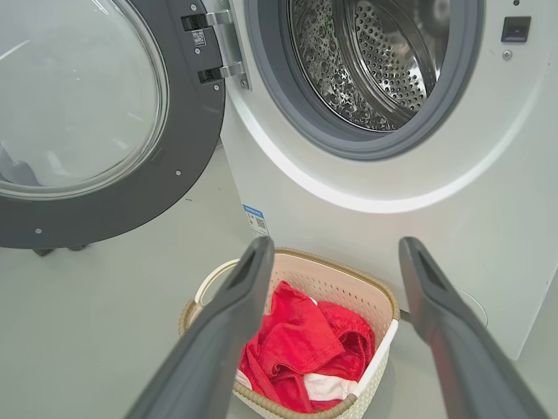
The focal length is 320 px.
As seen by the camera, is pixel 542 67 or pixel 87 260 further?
pixel 87 260

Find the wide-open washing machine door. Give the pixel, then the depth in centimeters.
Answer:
(186, 145), 53.6 centimeters

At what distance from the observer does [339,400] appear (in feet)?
1.426

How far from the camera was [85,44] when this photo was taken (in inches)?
16.90

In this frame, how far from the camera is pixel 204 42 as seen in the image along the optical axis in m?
0.503

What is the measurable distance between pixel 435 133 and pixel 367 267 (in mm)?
260

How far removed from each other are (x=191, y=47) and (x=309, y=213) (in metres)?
0.303

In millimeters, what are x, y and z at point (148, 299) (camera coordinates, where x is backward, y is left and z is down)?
(-774, 304, 211)

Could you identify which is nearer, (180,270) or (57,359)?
(57,359)

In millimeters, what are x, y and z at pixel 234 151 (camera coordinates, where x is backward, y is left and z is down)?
(-638, 83, -108)

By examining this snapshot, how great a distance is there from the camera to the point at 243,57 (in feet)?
1.656

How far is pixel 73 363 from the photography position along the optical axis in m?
0.641

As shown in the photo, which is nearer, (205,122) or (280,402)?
(280,402)

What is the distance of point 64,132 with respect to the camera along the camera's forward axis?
448mm

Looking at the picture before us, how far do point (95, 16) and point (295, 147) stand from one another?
29.2 cm

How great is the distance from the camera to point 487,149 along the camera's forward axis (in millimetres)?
335

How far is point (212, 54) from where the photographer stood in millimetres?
514

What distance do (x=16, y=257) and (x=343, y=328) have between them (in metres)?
1.071
